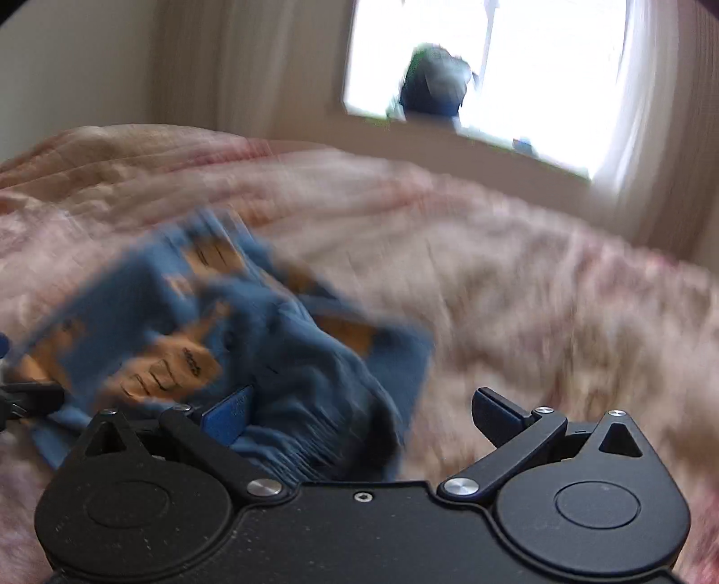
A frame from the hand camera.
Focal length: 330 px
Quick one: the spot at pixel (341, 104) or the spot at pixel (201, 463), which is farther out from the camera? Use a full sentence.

Of the spot at pixel (201, 463) and the spot at pixel (341, 104), the more remote from the camera is the spot at pixel (341, 104).

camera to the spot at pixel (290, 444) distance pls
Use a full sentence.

The spot at pixel (290, 444) lies at roughly 11.9 cm from the camera.

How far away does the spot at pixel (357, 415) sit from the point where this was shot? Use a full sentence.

In camera coordinates, the spot at pixel (357, 415) has a depth of 13.1 cm.

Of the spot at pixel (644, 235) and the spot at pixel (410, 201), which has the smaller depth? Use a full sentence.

In this photo, of the spot at pixel (644, 235) and the spot at pixel (410, 201), the one closer to the camera is the spot at pixel (410, 201).

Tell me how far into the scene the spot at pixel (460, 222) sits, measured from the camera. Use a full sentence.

From where the picture was taken, the spot at pixel (460, 222) is about 33.5 cm away.

